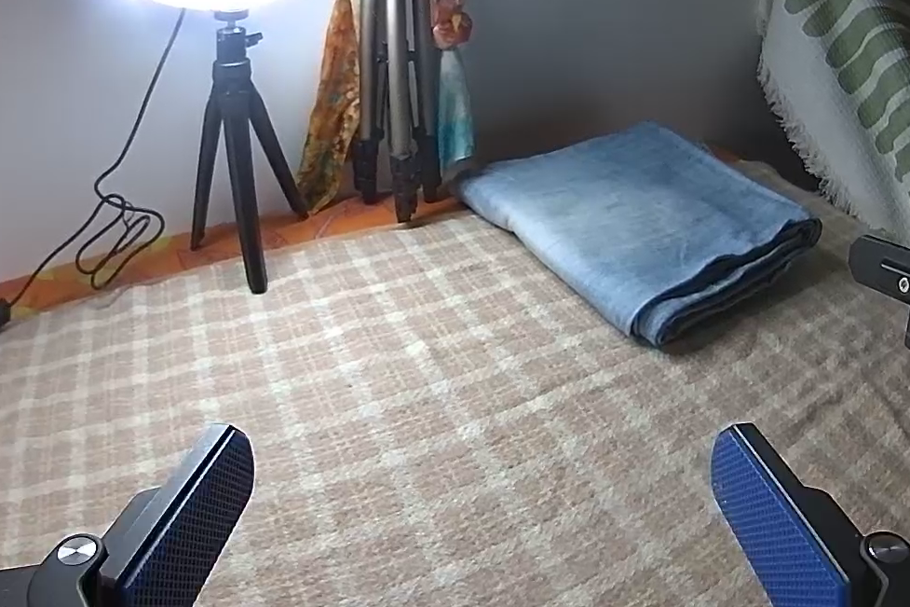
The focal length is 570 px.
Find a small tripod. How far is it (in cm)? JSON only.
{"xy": [398, 43], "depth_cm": 43.9}
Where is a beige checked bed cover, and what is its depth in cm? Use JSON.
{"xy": [481, 573], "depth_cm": 22.8}
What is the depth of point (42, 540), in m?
0.207
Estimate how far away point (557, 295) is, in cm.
41.3
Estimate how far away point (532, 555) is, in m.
0.237
